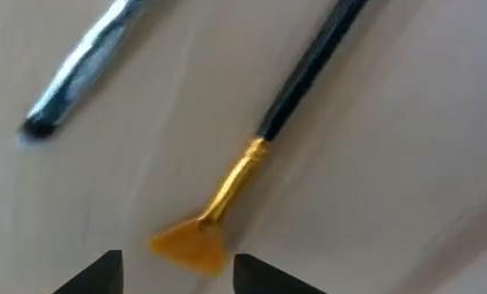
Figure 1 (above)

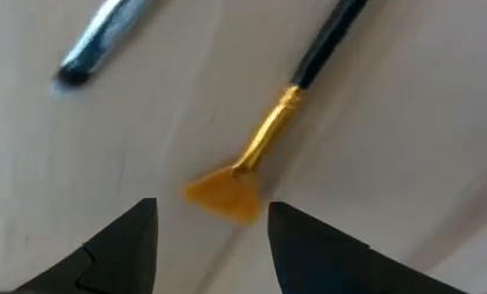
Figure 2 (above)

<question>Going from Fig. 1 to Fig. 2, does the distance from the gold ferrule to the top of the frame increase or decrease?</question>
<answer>decrease</answer>
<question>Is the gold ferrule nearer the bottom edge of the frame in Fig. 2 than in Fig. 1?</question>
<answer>no</answer>
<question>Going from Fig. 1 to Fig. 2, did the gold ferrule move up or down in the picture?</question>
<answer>up</answer>
